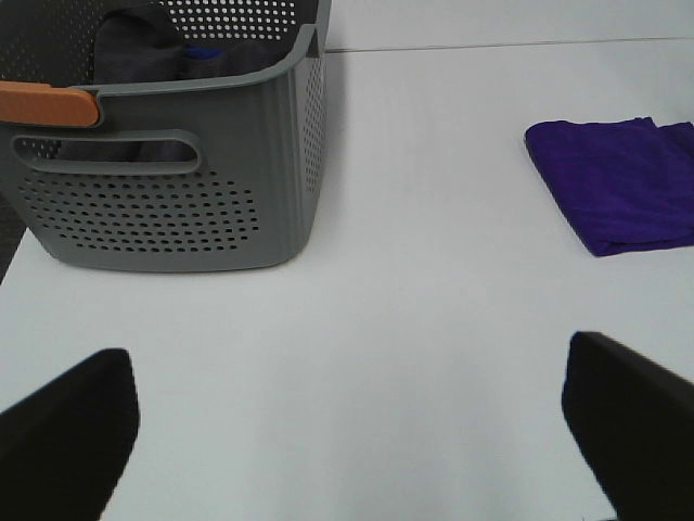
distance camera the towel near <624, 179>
Roughly 49.5 centimeters from the viewpoint.
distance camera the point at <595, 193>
Roughly 48.5 centimeters from the viewpoint.
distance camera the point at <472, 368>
Roughly 39.0 centimeters from the viewpoint.
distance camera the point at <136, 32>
Roughly 58.5 centimeters from the viewpoint.
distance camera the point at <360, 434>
Roughly 36.0 centimeters from the viewpoint.
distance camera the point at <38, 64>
Roughly 45.1 centimeters from the viewpoint.
